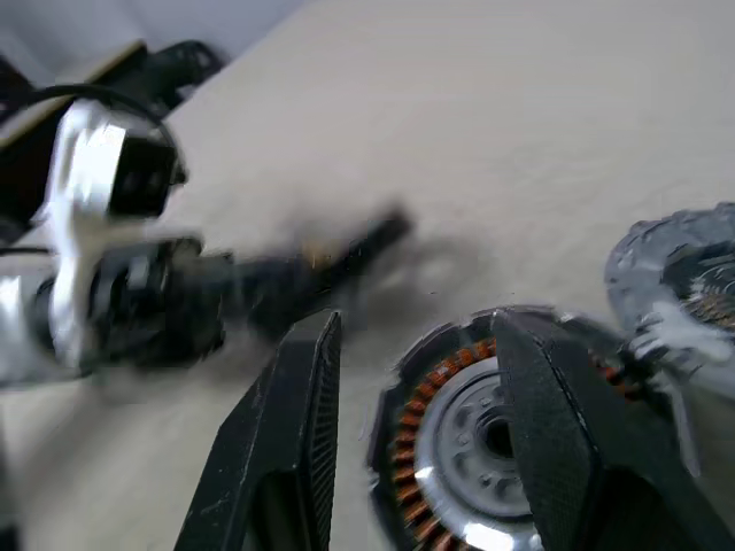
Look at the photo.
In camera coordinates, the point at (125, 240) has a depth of 0.199 m.
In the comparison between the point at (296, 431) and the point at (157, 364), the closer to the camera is the point at (296, 431).
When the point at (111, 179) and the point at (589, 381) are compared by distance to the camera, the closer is the point at (589, 381).
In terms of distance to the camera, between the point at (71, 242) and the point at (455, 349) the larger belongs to the point at (71, 242).
